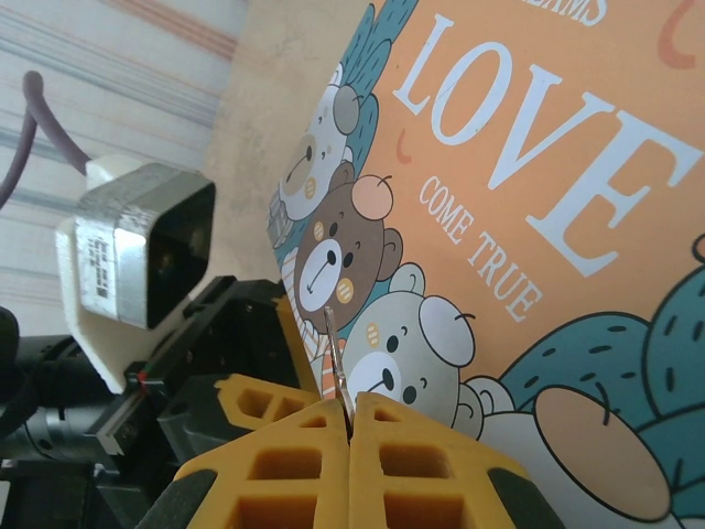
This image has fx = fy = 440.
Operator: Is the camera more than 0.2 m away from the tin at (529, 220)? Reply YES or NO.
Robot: NO
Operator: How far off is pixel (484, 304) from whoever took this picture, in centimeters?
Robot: About 8.6 cm.
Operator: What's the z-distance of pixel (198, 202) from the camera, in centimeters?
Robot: Approximately 14.1 cm.
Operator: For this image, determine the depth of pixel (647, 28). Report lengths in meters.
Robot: I'd say 0.072 m.
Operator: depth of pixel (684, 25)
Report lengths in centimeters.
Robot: Approximately 6.8 cm.
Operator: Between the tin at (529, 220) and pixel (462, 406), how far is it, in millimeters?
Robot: ~39 mm
